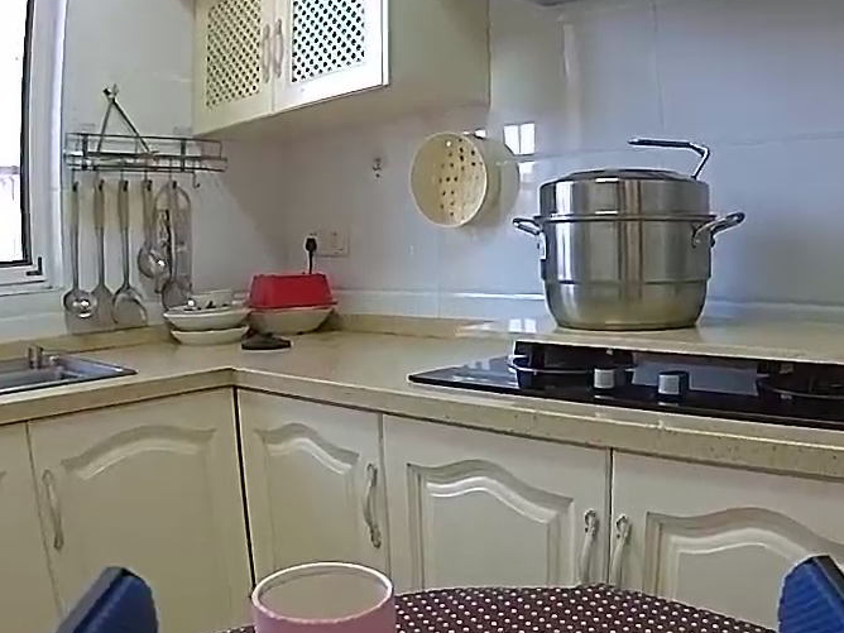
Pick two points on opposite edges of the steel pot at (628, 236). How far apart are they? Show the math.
True span ≈ 27.8 cm
Opposite edges: (545, 289), (709, 208)
Span in pixels = √((709 − 545)² + (289 − 208)²) = 183 px
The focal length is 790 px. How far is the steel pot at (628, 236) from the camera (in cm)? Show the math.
Depth = focal length × true span ÷ span in pixels = 790 × 27.8 ÷ 183 = 120.0 cm
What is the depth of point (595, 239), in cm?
112.5
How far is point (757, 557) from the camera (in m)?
0.817
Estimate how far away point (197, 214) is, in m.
1.898
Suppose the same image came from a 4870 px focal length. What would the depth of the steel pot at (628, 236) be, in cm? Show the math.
Depth = focal length × true span ÷ span in pixels = 4870 × 27.8 ÷ 183 = 739.8 cm
